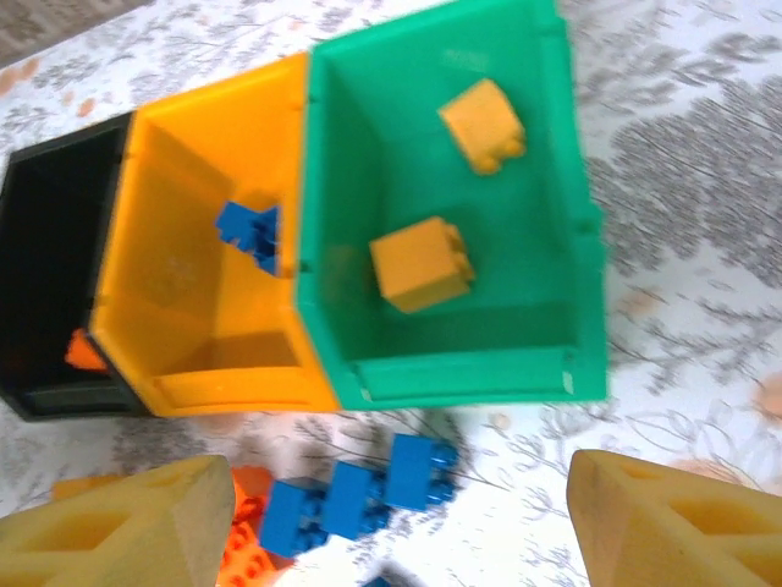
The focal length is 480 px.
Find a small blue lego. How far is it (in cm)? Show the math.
Location: (419, 483)
Edge pixels: (417, 510), (426, 438)
Size in pixels = √((426 - 417)² + (510 - 438)²) = 73 px
Physical size ≈ 3.1 cm
Distance = focal length · physical size / size in pixels = 480 · 3.1 / 73 = 20.4 cm
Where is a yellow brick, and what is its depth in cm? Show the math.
Location: (422, 265)
Edge pixels: (378, 281), (464, 249)
Size in pixels = √((464 - 378)² + (281 - 249)²) = 92 px
Physical size ≈ 4.7 cm
Distance = focal length · physical size / size in pixels = 480 · 4.7 / 92 = 24.5 cm
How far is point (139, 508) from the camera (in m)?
0.07
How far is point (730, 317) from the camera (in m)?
0.21
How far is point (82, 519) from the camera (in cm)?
7.0
